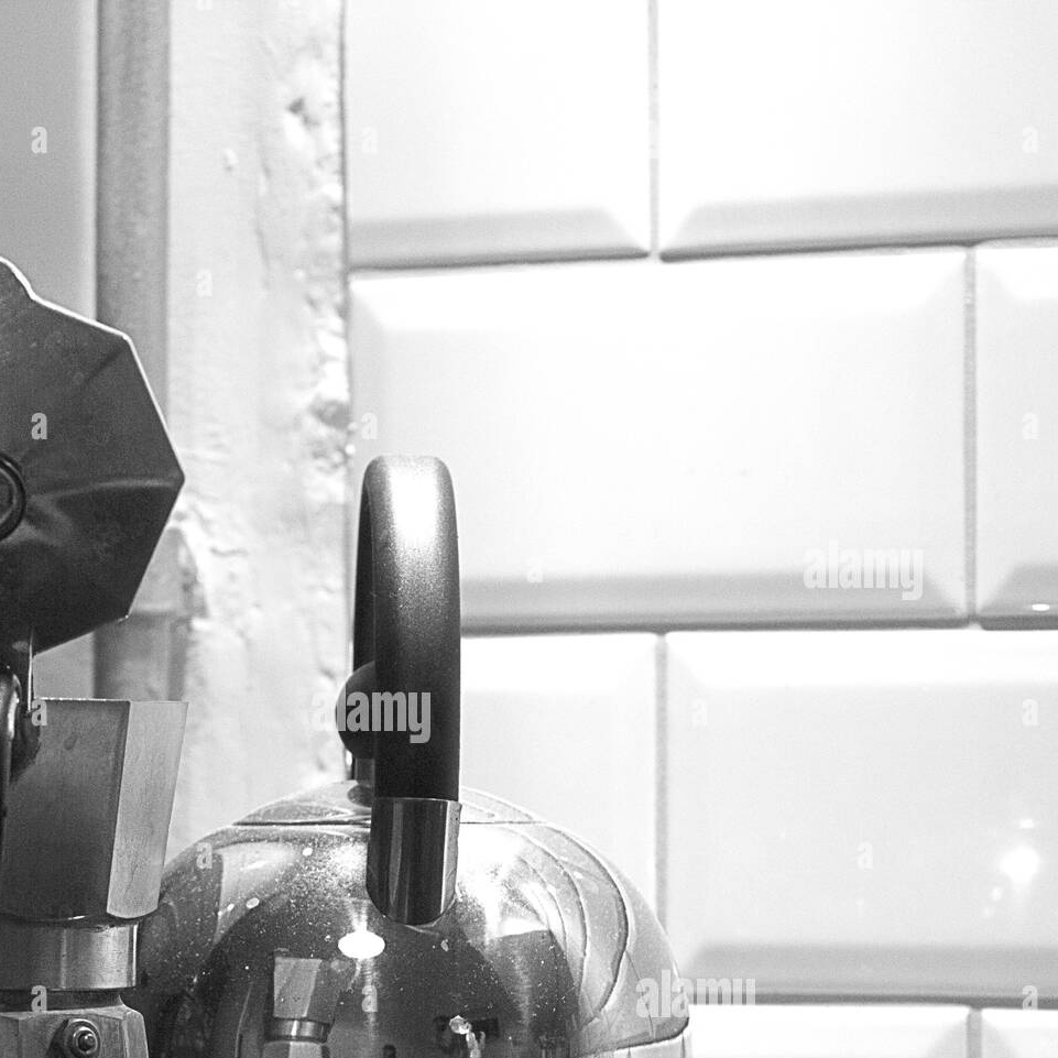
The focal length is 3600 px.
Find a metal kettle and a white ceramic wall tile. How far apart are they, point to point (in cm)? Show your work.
Metal kettle: at (408, 948), depth ~ 103.1 cm
White ceramic wall tile: at (684, 435), depth ~ 130.6 cm
Difference in the image plane ~ 20.0 cm
Depth difference = 130.6 - 103.1 = 27.5 cm
Straight-line distance = sqrt(difference in the image plane**2 + depth difference**2) = sqrt(20.0**2 + 27.5**2) = 34.0 cm
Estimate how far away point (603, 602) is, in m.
1.307
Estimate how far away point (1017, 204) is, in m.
1.281
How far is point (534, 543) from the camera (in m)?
1.312
